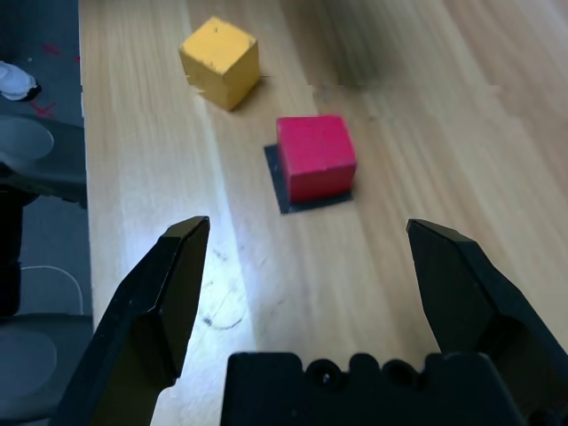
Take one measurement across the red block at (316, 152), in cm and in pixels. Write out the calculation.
True span: about 5.2 cm
Edge pixels: (310, 117), (324, 196)
Span in pixels = sqrt((324 - 310)^2 + (196 - 117)^2) = 80 px
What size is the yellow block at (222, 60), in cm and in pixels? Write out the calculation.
True span: about 5.4 cm
Edge pixels: (194, 33), (251, 89)
Span in pixels = sqrt((251 - 194)^2 + (89 - 33)^2) = 80 px
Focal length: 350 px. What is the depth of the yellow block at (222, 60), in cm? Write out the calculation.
Depth = focal length * true span / span in pixels = 350 * 5.4 / 80 = 23.6 cm
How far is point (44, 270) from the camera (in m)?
1.02
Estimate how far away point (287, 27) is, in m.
0.30
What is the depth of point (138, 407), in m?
0.08
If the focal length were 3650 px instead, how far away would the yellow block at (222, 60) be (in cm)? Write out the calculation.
Depth = focal length * true span / span in pixels = 3650 * 5.4 / 80 = 246.4 cm
